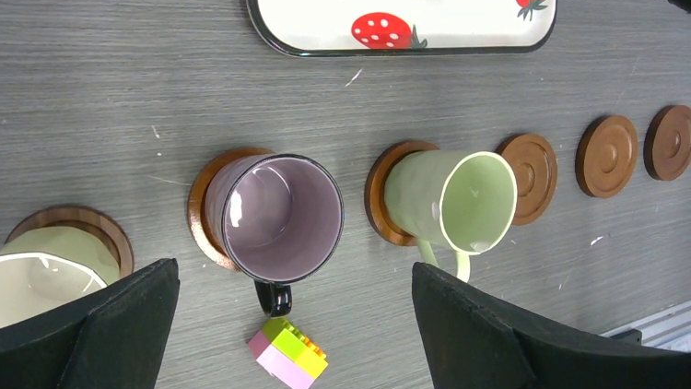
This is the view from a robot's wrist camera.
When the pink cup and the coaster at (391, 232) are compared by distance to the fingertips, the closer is the pink cup.
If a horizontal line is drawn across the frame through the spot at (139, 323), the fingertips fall above it.
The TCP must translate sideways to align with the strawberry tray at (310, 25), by 0.011 m right.
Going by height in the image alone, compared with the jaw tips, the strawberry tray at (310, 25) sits higher.
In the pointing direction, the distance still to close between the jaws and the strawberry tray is 0.269 m.
